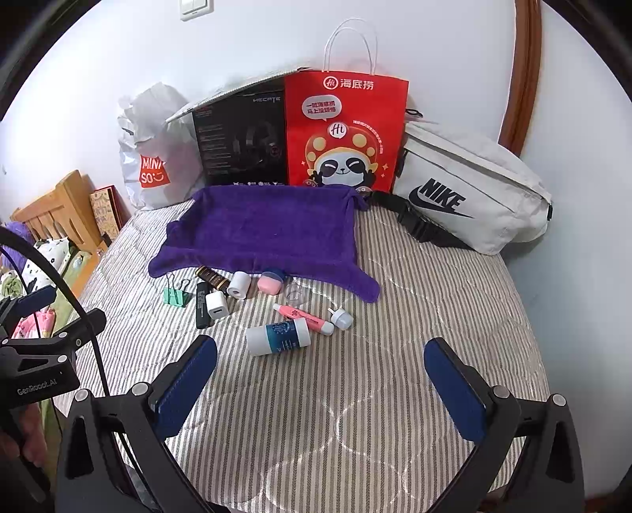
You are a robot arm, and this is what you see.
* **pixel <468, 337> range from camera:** 30.1 centimetres
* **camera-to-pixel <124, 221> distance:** 71.6 centimetres
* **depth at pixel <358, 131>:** 41.1 centimetres
